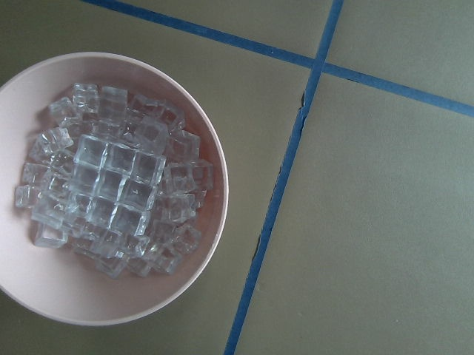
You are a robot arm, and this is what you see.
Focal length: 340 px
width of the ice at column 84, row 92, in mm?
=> About 21 mm, judging by the image.
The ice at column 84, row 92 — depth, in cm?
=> I'd estimate 29.0 cm.
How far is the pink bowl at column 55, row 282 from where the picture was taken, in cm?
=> Its depth is about 28.9 cm.
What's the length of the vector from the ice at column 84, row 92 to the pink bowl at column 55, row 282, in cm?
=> About 16.3 cm, straight-line.
